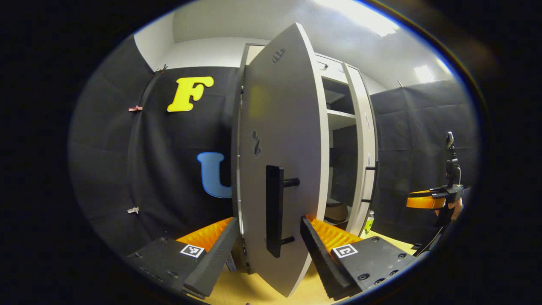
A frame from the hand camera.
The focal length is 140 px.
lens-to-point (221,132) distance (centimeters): 83.9
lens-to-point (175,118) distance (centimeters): 69.3
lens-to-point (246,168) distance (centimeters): 34.1
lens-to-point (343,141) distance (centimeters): 62.9
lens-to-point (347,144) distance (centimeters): 60.2
